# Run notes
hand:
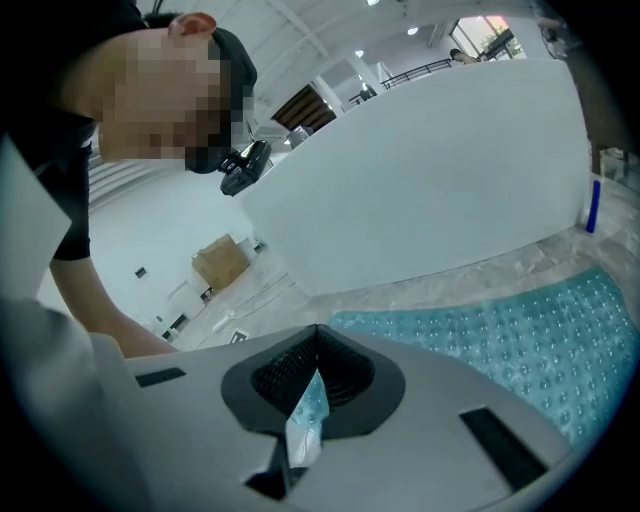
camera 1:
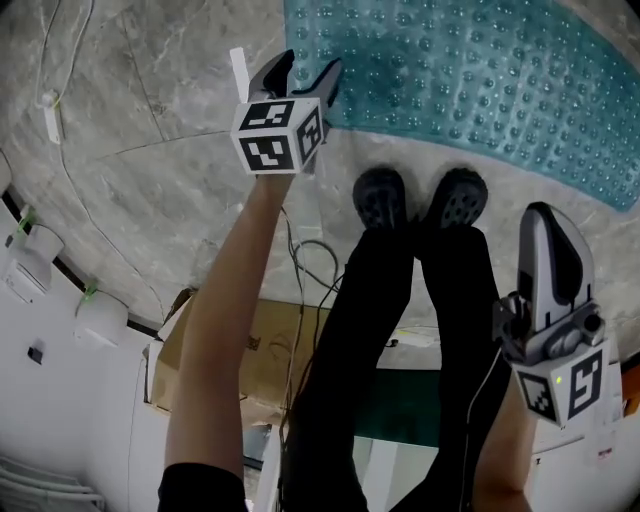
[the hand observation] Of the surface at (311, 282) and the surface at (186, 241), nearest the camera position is the surface at (311, 282).
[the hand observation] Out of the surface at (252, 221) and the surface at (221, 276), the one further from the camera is the surface at (221, 276).
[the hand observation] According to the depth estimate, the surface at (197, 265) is 2.20 meters from the camera.
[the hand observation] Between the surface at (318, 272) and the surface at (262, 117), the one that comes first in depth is the surface at (318, 272).
